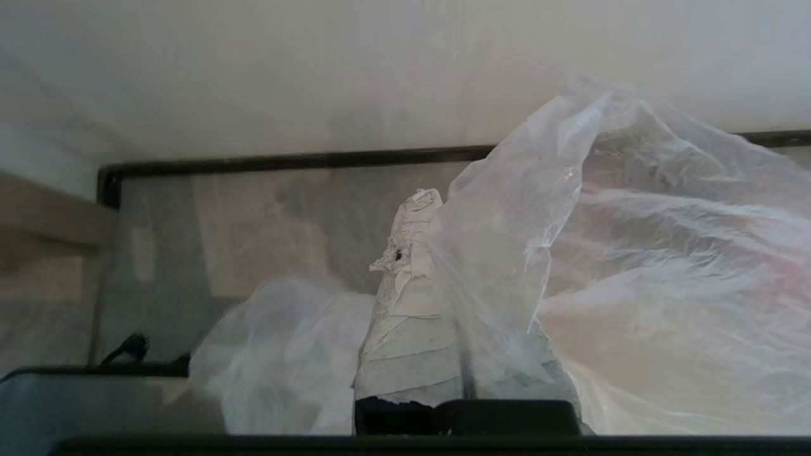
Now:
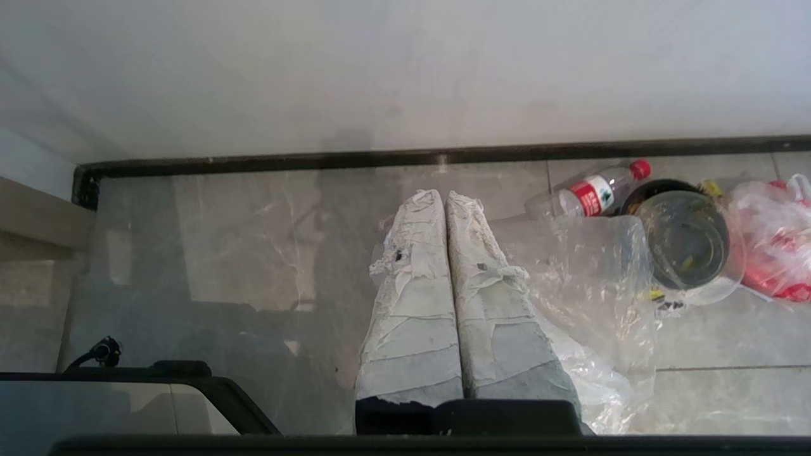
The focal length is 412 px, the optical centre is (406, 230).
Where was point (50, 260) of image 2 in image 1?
[79, 257]
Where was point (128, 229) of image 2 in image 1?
[150, 228]
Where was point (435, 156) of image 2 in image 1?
[443, 154]
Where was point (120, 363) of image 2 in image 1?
[148, 357]
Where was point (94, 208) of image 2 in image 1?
[117, 207]
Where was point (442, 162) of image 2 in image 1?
[451, 160]
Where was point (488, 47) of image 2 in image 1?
[494, 53]
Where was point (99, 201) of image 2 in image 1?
[121, 200]
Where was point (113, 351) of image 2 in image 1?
[143, 345]
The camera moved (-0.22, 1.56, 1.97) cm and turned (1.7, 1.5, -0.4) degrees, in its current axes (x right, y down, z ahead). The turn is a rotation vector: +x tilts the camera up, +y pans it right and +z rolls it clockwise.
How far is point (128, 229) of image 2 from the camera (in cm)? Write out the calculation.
In image 1: (150, 228)
Lens distortion: small
Corrected for the turn = (150, 228) rotated by (-1.7, -1.5, 0.4) degrees = (135, 238)
Shift in y = 238 - 229 = 9 px, too small to triangulate
Depth by eye ≈ 70.0 cm
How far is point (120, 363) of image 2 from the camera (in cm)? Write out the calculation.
In image 1: (148, 357)
Lens distortion: small
Corrected for the turn = (148, 357) rotated by (-1.7, -1.5, 0.4) degrees = (129, 371)
Shift in x = 129 - 120 = 9 px, too small to triangulate
Depth by eye ≈ 64.6 cm
